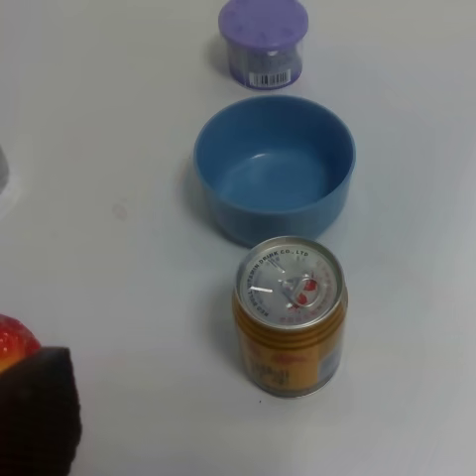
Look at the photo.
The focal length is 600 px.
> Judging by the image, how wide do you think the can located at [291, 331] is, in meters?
roughly 0.061 m
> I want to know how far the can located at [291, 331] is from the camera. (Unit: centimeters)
I'd say 30.9 cm.
